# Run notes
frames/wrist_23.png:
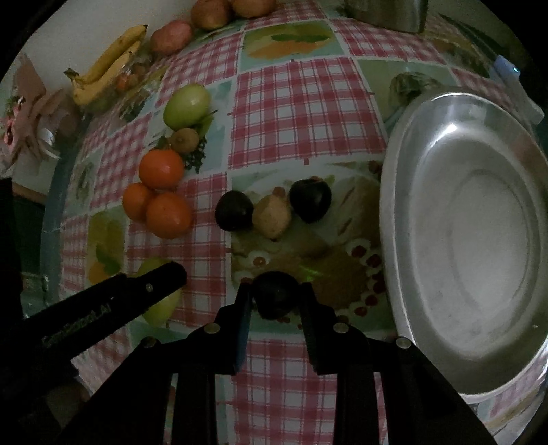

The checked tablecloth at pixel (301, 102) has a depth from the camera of 15 cm.
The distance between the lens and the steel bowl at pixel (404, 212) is 11 cm.
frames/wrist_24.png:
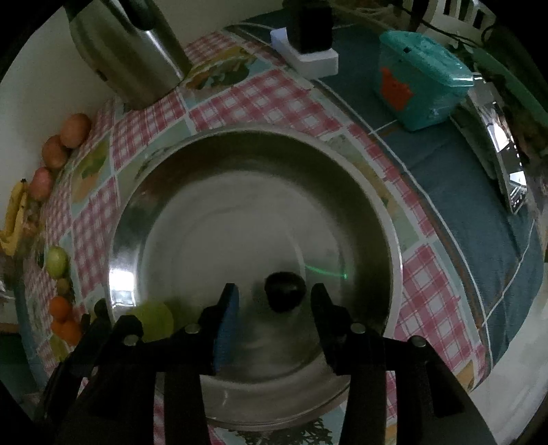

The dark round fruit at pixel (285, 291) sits 13 cm from the camera.
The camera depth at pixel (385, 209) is 12 cm.
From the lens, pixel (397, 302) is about 11 cm away.
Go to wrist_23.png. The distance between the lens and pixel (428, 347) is 9 cm.
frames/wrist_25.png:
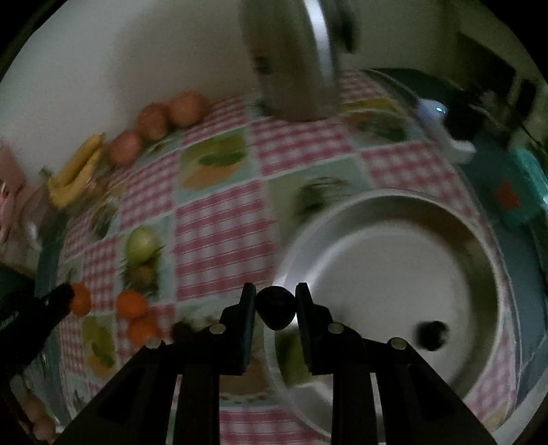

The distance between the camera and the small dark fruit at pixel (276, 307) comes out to 12 cm.
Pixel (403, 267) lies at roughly 17 cm from the camera.
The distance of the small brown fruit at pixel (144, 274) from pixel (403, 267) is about 28 cm.
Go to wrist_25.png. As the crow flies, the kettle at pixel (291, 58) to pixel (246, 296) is 26 cm.
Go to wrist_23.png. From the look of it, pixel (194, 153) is 17 cm from the camera.
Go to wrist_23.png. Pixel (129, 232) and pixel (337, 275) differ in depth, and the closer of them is pixel (337, 275).
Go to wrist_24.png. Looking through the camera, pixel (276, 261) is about 15 cm away.
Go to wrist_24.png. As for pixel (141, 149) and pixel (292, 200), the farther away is pixel (141, 149).
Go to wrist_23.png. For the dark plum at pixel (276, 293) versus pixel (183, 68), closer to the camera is the dark plum at pixel (276, 293).
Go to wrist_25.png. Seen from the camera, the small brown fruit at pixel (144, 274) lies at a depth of 21 cm.
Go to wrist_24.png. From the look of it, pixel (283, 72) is 19 cm from the camera.
